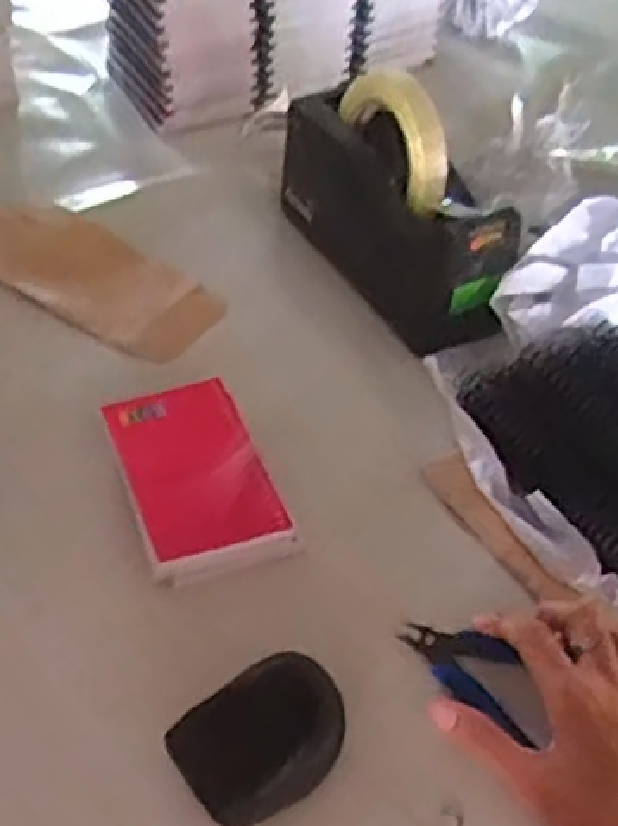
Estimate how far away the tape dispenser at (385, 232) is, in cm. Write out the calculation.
Edge pixels: (291, 103), (499, 326)
Real span: about 21.4 cm
Span in pixels = sqrt((499 - 291)^2 + (326 - 103)^2) = 305 px
Focal length: about 960 px
Depth = focal length * real span / span in pixels = 960 * 21.4 / 305 = 67.4 cm
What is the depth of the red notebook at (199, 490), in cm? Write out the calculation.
Edge pixels: (171, 388), (230, 566)
Real span: about 11.3 cm
Span in pixels = sqrt((230 - 171)^2 + (566 - 388)^2) = 188 px
Depth = focal length * real span / span in pixels = 960 * 11.3 / 188 = 57.7 cm
